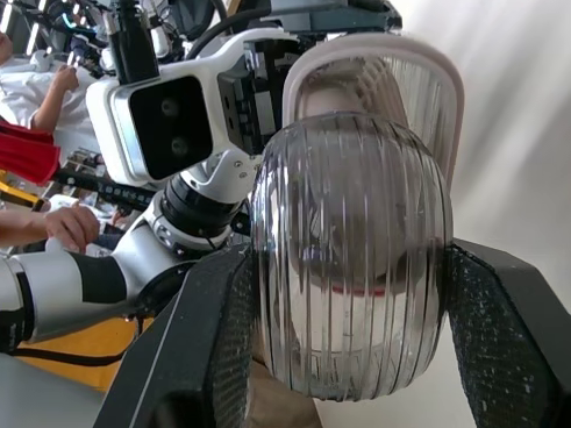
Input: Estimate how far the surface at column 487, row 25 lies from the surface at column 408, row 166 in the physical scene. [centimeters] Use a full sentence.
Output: The surface at column 487, row 25 lies at a distance from the surface at column 408, row 166 of about 21.7 centimeters.
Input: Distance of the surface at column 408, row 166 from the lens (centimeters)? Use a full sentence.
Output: Relative to the camera, the surface at column 408, row 166 sits at a depth of 9.4 centimeters.
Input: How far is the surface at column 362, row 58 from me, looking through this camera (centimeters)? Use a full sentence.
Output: The camera sees the surface at column 362, row 58 at a depth of 12.8 centimeters.
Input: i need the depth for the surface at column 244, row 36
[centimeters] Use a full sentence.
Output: Relative to the camera, the surface at column 244, row 36 sits at a depth of 20.7 centimeters.
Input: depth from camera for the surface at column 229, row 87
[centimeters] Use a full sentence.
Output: In this image, the depth of the surface at column 229, row 87 is roughly 19.8 centimeters.
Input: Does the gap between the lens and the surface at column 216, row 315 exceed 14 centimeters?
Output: No
